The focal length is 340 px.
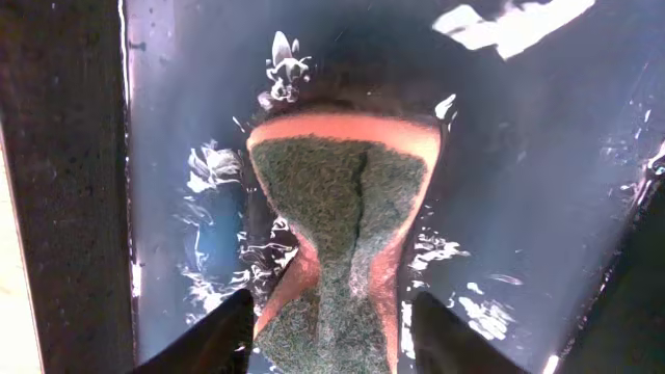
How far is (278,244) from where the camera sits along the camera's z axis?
4.86 inches

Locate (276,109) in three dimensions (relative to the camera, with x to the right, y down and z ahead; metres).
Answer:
(-0.018, -0.025, 0.107)

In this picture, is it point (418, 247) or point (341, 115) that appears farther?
point (418, 247)

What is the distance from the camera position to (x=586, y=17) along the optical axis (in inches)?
3.37

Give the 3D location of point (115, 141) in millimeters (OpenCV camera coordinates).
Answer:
(-77, -16, 118)

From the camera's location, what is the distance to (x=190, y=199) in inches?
4.90

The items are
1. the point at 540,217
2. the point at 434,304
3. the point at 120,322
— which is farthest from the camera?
the point at 120,322

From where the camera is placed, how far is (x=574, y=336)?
0.114m

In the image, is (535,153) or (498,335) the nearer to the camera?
(535,153)

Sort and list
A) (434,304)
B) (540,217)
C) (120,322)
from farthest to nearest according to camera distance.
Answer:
(120,322), (540,217), (434,304)

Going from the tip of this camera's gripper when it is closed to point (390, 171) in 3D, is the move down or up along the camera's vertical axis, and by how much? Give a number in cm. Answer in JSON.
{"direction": "up", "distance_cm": 3.8}

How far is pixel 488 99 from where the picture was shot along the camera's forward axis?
9.6 cm

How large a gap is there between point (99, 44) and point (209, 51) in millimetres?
34

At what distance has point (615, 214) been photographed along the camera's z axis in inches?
3.96

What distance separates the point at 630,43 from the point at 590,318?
8.4cm

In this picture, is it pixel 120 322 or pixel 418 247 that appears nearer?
pixel 418 247

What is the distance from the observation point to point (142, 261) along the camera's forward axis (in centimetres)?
13.9

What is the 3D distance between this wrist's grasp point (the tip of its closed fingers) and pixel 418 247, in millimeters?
38

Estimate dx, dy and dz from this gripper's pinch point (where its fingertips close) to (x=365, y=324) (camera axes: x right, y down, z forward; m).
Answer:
(0.010, 0.007, 0.005)

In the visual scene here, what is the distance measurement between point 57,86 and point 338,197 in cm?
8.9

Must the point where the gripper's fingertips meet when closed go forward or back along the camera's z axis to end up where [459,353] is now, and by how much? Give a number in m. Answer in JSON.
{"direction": "back", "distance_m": 0.032}

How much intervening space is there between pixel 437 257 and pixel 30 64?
0.133 metres

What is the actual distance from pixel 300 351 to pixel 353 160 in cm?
6.4

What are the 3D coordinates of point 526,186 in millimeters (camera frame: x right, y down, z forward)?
(59, -1, 103)

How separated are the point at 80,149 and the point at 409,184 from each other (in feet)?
0.344

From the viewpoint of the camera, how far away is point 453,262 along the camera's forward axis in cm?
11.5

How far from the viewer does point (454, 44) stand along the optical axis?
0.305 feet
